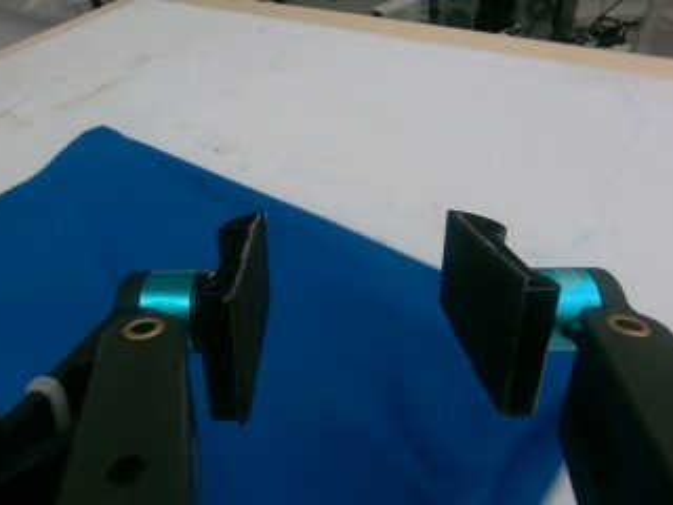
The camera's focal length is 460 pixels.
Q: distance from camera to the blue fabric at (24, 253), in m? No need to be exact. Answer in JSON.
A: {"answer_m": 0.25}
Q: How much distance separates the camera from point (486, 320), in m? No need to be exact. Answer in JSON.
A: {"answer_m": 0.09}
Q: I'd like to know how much farther point (373, 226) is than point (215, 390) from where the camera is. Report lengths in m. No need to be exact. Answer in JSON.
A: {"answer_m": 0.16}
Q: For this image, determine the depth of point (541, 449). Report lengths in m. No need to be exact. Answer in JSON.
A: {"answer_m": 0.16}
Q: How distant is the blue fabric at (24, 253) from point (215, 390), in m? No need to be exact. Answer in JSON.
A: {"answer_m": 0.23}
Q: how far away is point (425, 224) from the camera in this shot
Report lengths in m. No need to be exact. Answer in JSON.
A: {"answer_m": 0.24}
Q: How far is point (486, 320) away from point (425, 224), in m? No need to be exact. Answer in JSON.
A: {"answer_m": 0.16}
